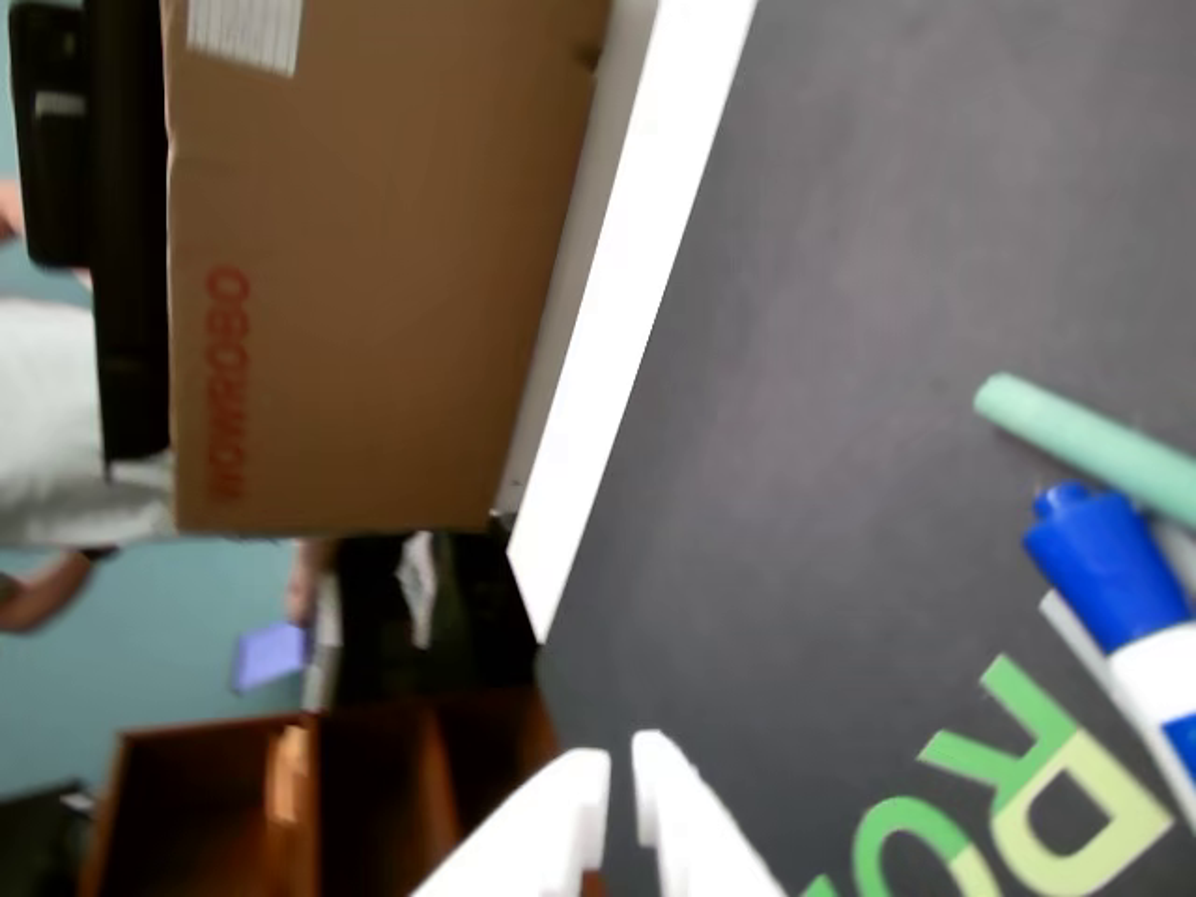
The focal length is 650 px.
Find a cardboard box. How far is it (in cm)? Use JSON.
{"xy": [376, 243], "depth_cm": 40.7}
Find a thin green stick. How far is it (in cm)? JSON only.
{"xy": [1094, 447], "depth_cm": 11.5}
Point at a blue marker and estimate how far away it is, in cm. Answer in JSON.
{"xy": [1124, 610], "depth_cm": 10.3}
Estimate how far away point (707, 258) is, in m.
0.235
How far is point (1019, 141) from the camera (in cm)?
13.7
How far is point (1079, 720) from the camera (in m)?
0.123
